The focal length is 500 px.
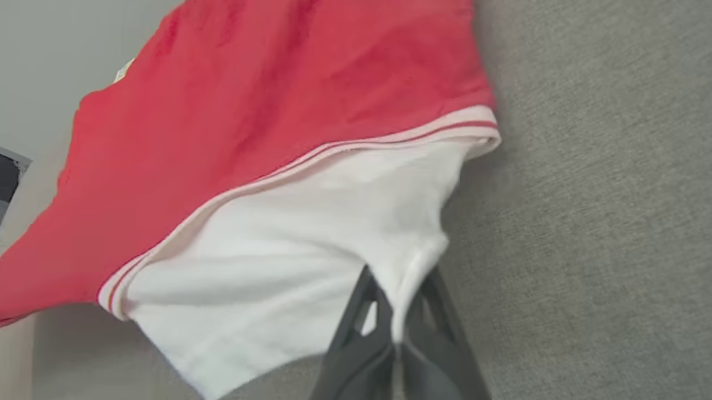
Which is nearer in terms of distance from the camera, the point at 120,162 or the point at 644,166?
the point at 644,166

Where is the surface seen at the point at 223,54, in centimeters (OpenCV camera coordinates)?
(-8.7, -9.6, 34.3)

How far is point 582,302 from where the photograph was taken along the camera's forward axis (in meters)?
0.15

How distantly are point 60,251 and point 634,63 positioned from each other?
1.075 feet

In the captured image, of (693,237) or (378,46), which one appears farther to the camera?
(378,46)

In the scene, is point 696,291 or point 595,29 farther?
point 595,29

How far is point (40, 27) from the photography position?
0.88 m

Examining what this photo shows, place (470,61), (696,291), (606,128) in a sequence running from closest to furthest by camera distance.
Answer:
(696,291), (606,128), (470,61)

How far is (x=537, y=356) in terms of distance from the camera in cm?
15.3

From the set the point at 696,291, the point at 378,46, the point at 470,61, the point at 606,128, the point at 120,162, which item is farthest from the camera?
the point at 120,162

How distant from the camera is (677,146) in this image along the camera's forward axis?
14.5cm

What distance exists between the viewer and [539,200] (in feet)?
0.55

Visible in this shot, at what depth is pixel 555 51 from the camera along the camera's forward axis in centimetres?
18.5

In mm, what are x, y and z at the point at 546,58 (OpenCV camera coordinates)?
(72, -54, 186)

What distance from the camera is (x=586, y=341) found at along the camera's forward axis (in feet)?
0.48

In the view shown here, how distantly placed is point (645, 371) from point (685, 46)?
0.338ft

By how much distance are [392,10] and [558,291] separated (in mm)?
153

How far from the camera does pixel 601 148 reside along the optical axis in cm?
16.0

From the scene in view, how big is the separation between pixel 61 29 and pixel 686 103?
0.98 metres

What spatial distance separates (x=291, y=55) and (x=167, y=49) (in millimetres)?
187

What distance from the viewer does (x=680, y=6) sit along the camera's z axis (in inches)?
6.28

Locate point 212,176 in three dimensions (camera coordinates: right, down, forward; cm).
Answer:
(-7.5, -1.2, 26.8)

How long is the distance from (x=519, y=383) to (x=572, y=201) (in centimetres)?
6.2
